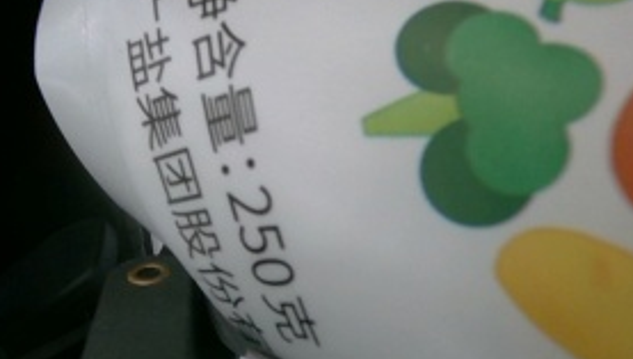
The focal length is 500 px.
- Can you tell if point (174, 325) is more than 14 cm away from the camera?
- no
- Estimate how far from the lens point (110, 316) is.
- About 8.3 cm.
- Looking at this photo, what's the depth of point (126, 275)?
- Maybe 9.4 cm.
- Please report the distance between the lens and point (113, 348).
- Roughly 7.5 cm from the viewpoint.
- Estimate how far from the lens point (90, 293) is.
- Roughly 28.6 cm from the viewpoint.
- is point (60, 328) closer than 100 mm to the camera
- no
